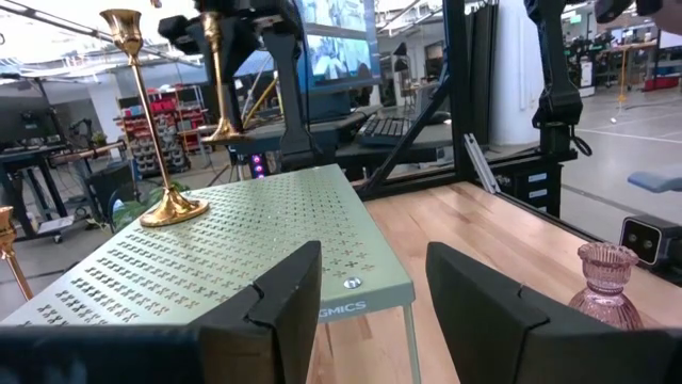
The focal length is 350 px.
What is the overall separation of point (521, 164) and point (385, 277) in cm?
75.3

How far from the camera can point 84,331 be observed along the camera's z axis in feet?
0.12

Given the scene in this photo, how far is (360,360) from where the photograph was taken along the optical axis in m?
0.36

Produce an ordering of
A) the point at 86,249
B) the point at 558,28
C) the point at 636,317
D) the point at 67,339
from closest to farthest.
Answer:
the point at 67,339 → the point at 636,317 → the point at 558,28 → the point at 86,249

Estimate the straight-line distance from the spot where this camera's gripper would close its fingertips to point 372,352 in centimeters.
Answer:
29.3

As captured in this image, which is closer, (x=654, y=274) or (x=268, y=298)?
(x=268, y=298)

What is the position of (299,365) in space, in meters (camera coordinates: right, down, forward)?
(-0.010, 0.039, 0.079)

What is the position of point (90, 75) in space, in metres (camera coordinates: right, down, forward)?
(-2.718, -1.292, 3.653)

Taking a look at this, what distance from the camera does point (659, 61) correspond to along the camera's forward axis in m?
3.91

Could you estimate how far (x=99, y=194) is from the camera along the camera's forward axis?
2833 millimetres

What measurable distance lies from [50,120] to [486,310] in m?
4.12

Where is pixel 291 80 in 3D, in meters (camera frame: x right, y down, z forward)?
(-0.106, -0.232, 0.692)

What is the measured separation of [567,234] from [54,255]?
10.364 feet

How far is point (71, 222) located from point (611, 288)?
367.9cm

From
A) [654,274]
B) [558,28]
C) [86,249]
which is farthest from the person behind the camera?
[86,249]

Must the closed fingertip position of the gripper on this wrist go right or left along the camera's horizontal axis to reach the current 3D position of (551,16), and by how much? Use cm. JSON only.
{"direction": "right", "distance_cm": 43.1}

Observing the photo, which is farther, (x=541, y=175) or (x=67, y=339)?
(x=541, y=175)

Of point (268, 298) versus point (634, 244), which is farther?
point (634, 244)

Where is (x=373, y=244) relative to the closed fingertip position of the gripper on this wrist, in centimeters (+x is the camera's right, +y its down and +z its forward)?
(1.0, 1.3, 12.1)

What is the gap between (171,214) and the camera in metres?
0.34

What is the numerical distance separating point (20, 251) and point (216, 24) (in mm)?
3301

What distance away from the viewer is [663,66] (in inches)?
153.92

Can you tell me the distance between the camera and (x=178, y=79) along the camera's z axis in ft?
12.75

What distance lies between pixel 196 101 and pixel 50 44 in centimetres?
143.0

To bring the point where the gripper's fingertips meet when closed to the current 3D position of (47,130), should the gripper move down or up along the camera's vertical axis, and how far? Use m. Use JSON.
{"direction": "up", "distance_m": 0.607}

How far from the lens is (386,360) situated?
0.35 meters

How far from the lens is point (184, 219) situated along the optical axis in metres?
0.33
